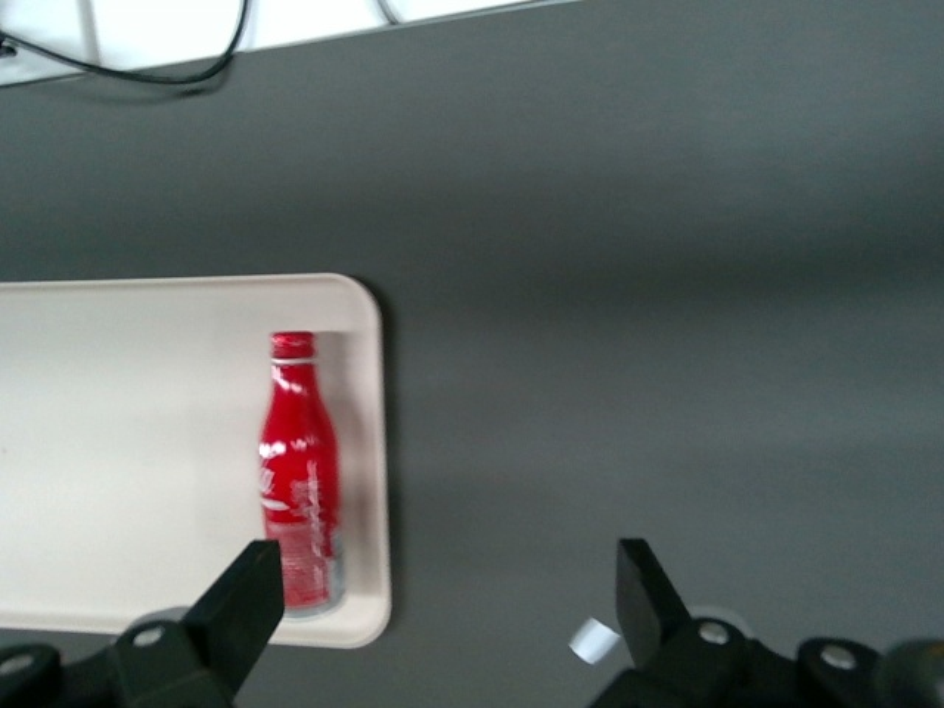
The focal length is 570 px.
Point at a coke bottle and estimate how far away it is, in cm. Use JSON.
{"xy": [298, 472], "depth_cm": 38.0}
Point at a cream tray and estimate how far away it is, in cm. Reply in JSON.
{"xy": [134, 444], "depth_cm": 43.2}
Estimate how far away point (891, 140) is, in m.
0.360
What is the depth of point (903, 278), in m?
0.361
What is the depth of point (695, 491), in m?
0.384
